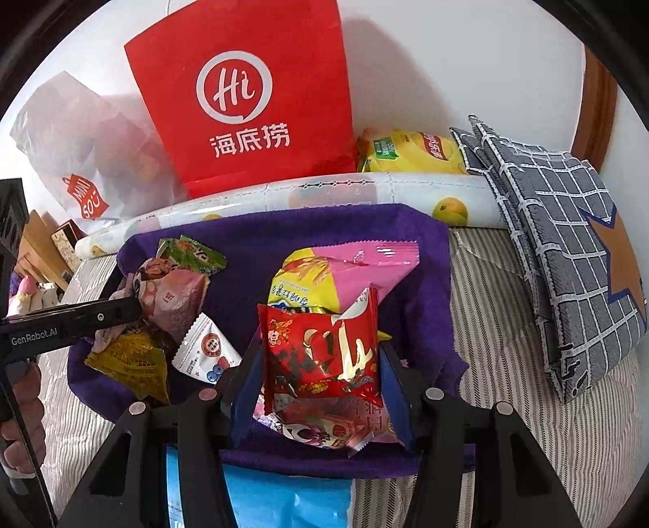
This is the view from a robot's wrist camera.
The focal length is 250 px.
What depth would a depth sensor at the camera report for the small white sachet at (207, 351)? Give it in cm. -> About 14.0 cm.
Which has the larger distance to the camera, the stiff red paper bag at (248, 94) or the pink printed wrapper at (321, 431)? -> The stiff red paper bag.
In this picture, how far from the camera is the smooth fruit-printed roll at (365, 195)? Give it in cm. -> About 21.9 cm.
